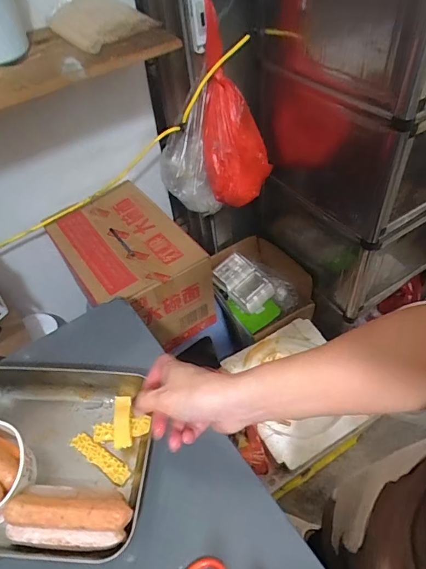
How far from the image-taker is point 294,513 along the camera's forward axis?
1.141 m

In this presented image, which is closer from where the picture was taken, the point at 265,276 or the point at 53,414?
the point at 53,414

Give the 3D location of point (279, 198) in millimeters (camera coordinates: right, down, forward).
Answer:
(181, -233, 1086)

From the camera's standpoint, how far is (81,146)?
40.85 inches

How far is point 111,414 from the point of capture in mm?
513

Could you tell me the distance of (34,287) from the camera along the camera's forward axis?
106.8cm

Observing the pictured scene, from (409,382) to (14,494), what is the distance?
1.331ft

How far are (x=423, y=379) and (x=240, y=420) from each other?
15.9 centimetres

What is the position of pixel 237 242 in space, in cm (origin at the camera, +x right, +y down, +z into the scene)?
(7.6, -12.8, 122.2)

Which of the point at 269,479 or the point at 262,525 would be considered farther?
the point at 269,479

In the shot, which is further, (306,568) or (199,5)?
(199,5)

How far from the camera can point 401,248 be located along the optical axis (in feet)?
3.423

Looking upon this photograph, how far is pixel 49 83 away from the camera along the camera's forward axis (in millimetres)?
600

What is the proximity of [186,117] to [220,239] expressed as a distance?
16.14 inches

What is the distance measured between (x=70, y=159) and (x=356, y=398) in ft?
3.200

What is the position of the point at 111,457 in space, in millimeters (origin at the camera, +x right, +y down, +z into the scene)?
(-119, 204, 471)

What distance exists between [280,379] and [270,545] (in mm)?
197

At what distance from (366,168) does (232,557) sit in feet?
3.256

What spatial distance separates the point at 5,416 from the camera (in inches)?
20.56

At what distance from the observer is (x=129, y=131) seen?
3.290 feet

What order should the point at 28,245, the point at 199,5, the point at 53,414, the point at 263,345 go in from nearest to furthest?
the point at 53,414, the point at 199,5, the point at 28,245, the point at 263,345

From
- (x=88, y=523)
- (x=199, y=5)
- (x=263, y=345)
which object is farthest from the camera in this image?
(x=263, y=345)

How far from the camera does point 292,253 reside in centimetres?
123.2
